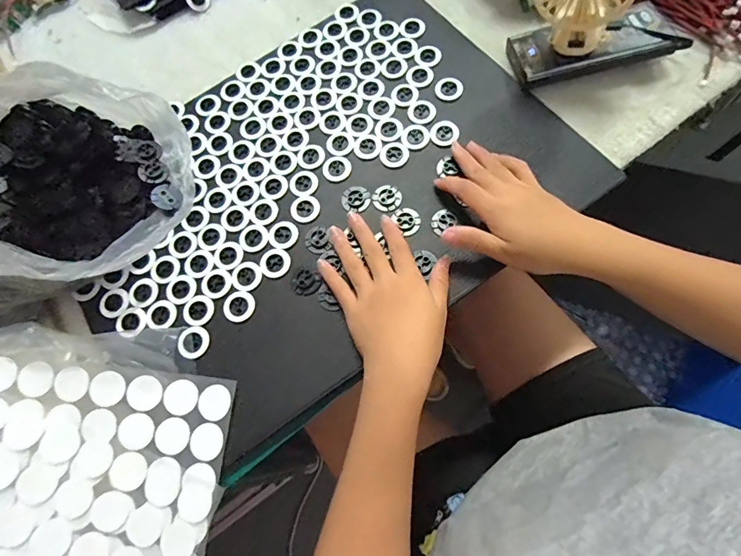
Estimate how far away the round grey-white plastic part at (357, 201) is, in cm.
41.0
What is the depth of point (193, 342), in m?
0.373
